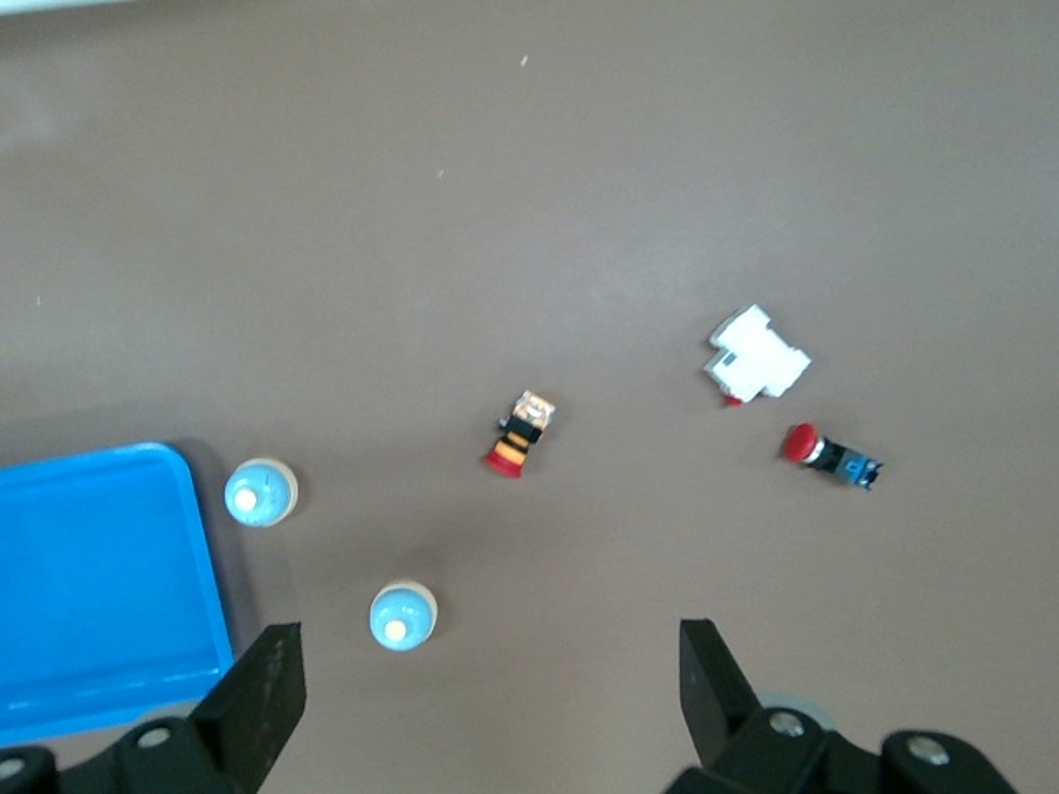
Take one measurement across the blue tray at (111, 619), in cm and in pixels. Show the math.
Real span ≈ 26.2 cm
Edges: (72, 457), (120, 723)
Span in pixels = √((120 − 72)² + (723 − 457)²) = 270 px
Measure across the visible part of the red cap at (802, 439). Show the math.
Real span ≈ 3.7 cm
Edges: (786, 456), (815, 427)
Span in pixels = √((815 − 786)² + (456 − 427)²) = 41 px
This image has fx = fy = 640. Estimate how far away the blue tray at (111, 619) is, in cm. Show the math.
Distance = focal length × real span / span in pixels = 640 × 26.2 / 270 = 62.1 cm
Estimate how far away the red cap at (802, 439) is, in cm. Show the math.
Distance = focal length × real span / span in pixels = 640 × 3.7 / 41 = 57.8 cm
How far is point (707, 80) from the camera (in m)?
0.58
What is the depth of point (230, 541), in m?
0.63
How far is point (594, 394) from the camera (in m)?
0.61
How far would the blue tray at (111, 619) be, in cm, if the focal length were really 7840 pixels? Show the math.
Distance = focal length × real span / span in pixels = 7840 × 26.2 / 270 = 760.8 cm
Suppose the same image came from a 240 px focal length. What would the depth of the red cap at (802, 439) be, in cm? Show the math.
Distance = focal length × real span / span in pixels = 240 × 3.7 / 41 = 21.7 cm
